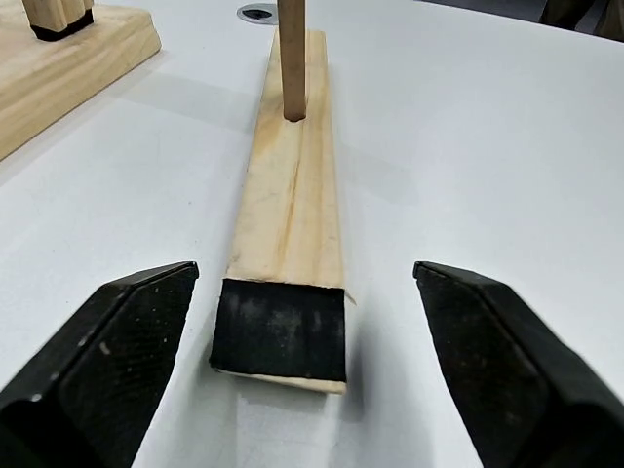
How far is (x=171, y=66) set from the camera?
8.57 inches

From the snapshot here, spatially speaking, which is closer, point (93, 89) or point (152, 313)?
point (152, 313)

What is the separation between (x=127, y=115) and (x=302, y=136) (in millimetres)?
114

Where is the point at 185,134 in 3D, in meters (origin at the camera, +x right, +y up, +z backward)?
(-0.070, 0.068, -0.171)

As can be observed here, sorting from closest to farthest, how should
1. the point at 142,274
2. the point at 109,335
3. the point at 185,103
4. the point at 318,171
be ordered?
the point at 109,335 → the point at 142,274 → the point at 318,171 → the point at 185,103

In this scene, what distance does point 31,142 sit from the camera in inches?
6.17

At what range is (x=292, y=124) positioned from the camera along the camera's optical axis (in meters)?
0.15

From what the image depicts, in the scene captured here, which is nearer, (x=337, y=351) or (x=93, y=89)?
(x=337, y=351)

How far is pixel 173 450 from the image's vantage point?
0.274ft

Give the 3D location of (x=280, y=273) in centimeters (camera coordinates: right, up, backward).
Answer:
(-0.9, -0.7, -10.0)

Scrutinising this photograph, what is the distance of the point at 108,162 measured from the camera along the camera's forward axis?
15.3cm

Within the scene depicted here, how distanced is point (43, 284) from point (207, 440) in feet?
0.29

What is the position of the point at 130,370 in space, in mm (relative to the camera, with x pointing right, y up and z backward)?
(-39, -25, -65)

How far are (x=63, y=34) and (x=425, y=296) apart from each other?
0.795 ft

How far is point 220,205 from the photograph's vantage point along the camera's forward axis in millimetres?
139

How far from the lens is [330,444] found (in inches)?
3.44

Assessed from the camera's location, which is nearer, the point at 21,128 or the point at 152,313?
the point at 152,313

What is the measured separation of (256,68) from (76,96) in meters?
0.12

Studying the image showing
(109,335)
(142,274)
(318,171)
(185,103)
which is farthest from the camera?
(185,103)

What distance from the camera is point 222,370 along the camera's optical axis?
0.282ft

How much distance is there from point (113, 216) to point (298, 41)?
0.364 ft

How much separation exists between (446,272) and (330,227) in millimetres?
45

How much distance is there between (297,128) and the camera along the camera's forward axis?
0.15 metres
